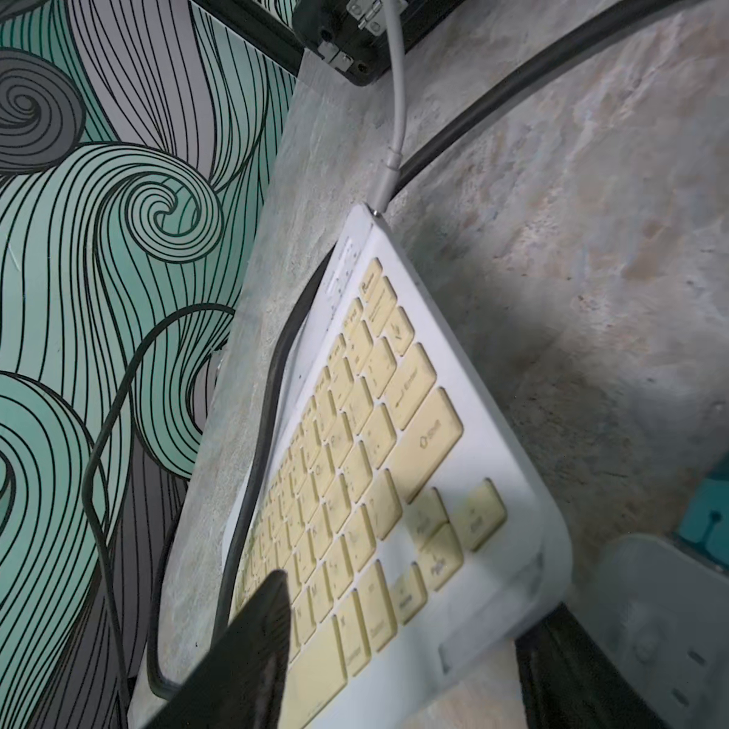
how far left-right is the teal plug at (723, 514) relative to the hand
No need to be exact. My estimate is 67 millimetres right.
